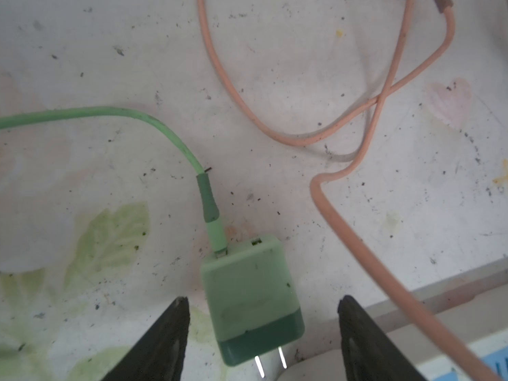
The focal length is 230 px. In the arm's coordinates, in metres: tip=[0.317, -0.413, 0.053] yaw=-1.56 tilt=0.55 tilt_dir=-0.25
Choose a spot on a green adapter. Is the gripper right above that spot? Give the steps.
Green adapter: pixel (254, 305)
Spot straight below the gripper: (259, 301)
Error right in the image: about -0.003 m
Error up in the image: about -0.002 m
Image right, in the arm's axes = (cos(yaw), sin(yaw)) = (cos(-1.56), sin(-1.56)) = (0.011, -1.000)
Image up, in the arm's axes = (-sin(yaw), cos(yaw)) = (1.000, 0.011)
Move = error right * image right + error up * image up = -0.003 * (0.011, -1.000) + (-0.002) * (1.000, 0.011) = (-0.002, 0.003) m
Goal = tip + move = (0.317, -0.413) + (-0.002, 0.003) = (0.315, -0.410) m
Length of the move = sqrt((-0.002)^2 + 0.003^2) = 0.004 m
Lined up (within 0.02 m)? 0.004 < 0.02, so yes
